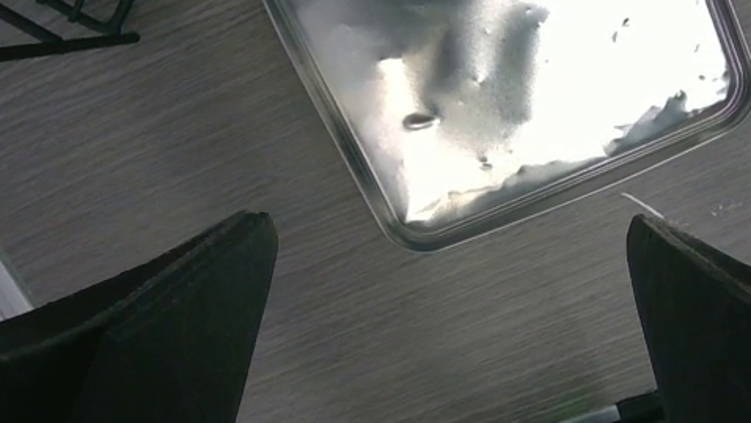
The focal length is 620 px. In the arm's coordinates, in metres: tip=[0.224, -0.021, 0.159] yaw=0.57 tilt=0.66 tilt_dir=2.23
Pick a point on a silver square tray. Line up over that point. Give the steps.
Silver square tray: at (494, 2)
Where the gripper would land: (473, 120)
Gap right in the image: about 0.009 m
Gap up in the image: about 0.055 m
Image right, in the arm's axes = (cos(yaw), sin(yaw)) = (cos(0.57), sin(0.57)) = (0.842, 0.540)
Image up, in the arm's axes = (-sin(yaw), cos(yaw)) = (-0.540, 0.842)
Move = gap right * image right + gap up * image up = 0.009 * (0.842, 0.540) + 0.055 * (-0.540, 0.842) = (-0.022, 0.051) m
Goal = tip + move = (0.224, -0.021) + (-0.022, 0.051) = (0.202, 0.030) m
Length of the move = sqrt((-0.022)^2 + 0.051^2) = 0.056 m
Lined up before moving (within 0.02 m)? 0.056 >= 0.02, so no
